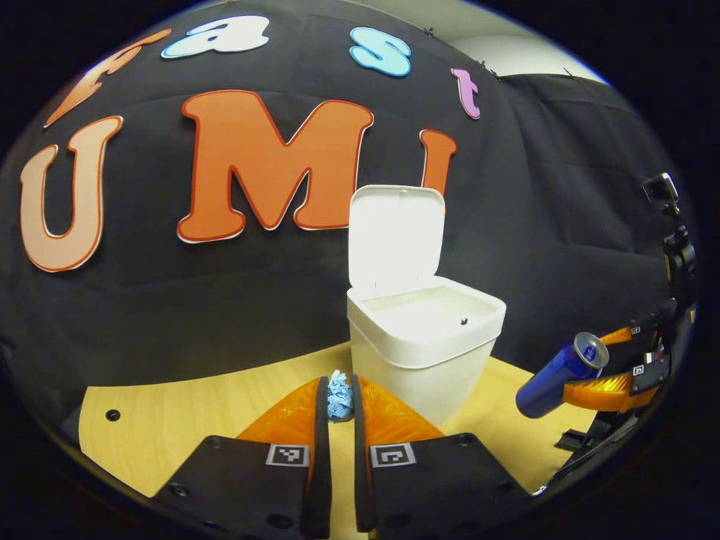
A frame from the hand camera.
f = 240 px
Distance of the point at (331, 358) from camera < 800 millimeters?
yes
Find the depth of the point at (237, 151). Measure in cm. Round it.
approx. 30 centimeters
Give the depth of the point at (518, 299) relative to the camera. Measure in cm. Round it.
approx. 70 centimeters
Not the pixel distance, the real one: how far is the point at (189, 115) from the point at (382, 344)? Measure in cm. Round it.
approx. 47 centimeters
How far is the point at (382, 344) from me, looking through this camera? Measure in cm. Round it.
approx. 26 centimeters
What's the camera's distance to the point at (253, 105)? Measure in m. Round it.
approx. 0.28 meters
